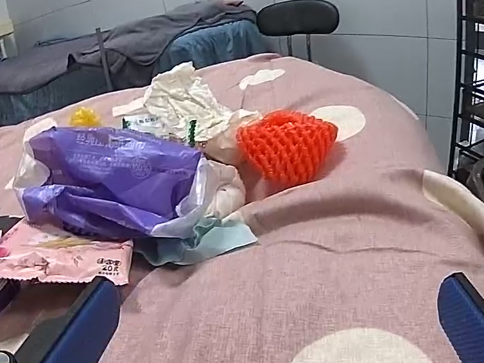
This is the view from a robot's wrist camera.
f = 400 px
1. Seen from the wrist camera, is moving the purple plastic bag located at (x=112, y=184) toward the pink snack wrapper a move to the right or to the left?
left
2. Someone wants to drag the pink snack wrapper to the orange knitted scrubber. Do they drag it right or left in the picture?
right
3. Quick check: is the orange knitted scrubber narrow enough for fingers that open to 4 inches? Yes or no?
yes
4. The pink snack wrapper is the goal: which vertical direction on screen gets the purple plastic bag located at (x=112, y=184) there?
down
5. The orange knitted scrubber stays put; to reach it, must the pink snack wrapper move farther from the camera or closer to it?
farther
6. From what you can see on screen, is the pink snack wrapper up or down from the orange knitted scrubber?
down
